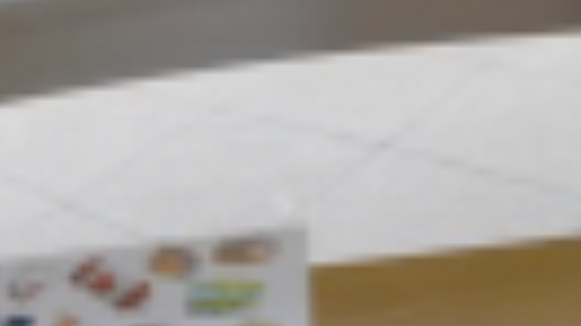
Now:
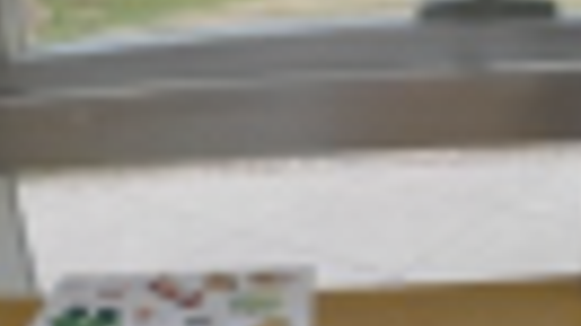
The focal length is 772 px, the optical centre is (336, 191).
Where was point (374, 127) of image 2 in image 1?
[379, 18]
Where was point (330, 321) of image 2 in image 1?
[337, 321]
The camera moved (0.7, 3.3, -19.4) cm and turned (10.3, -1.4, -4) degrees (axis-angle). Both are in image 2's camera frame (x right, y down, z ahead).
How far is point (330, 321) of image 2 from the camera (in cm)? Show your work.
Match in image 1: (337, 321)
Lens distortion: small
Corrected for the turn = (337, 321) rotated by (-10.3, 1.4, 4) degrees = (342, 470)
Parallax in y = 470 - 321 = 149 px
Pixels from centre = 470 - 191 = 279 px
Depth = (focal length * move down - pixels from centre * move ahead) / parallax = (772 * 3.3 - 279 * (-19.4)) / 149 = (2547.6 - (-5412.6)) / 149 = 7960.2 / 149 = 53.4 cm
